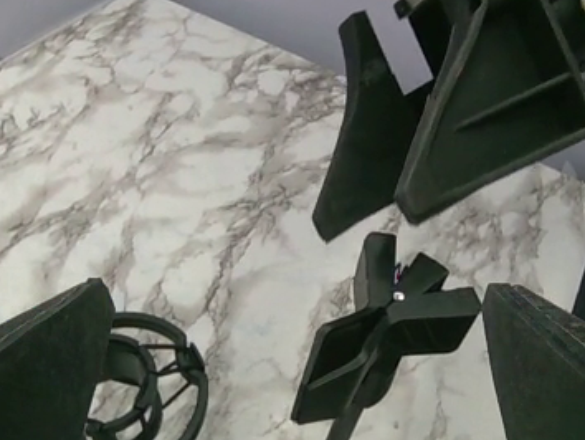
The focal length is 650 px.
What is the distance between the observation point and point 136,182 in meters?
0.69

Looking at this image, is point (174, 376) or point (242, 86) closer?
point (174, 376)

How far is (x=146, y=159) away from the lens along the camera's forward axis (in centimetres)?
71.3

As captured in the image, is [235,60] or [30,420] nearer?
[30,420]

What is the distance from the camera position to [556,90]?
239 millimetres

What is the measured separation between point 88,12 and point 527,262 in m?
0.66

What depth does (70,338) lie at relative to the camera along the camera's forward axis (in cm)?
12.9

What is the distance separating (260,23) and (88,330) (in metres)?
0.85

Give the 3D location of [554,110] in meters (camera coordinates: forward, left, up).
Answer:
(0.242, -0.100, 0.042)

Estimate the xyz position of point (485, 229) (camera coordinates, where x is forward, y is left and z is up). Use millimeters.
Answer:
(701, -212, -10)

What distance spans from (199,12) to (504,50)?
2.470 feet

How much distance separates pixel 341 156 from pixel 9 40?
0.64m

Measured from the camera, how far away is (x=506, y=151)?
9.44 inches

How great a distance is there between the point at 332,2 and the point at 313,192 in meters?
0.30

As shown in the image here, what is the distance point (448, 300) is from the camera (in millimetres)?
230

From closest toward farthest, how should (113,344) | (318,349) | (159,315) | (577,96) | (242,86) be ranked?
(318,349) < (577,96) < (113,344) < (159,315) < (242,86)

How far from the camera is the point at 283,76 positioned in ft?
2.76

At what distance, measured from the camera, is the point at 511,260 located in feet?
2.21

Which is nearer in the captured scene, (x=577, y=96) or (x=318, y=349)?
(x=318, y=349)

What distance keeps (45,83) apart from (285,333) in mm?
434

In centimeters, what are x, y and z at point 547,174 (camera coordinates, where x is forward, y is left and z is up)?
(77.5, -31.3, 5.6)

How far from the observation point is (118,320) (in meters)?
0.35

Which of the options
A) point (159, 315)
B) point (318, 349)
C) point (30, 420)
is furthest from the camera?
point (159, 315)
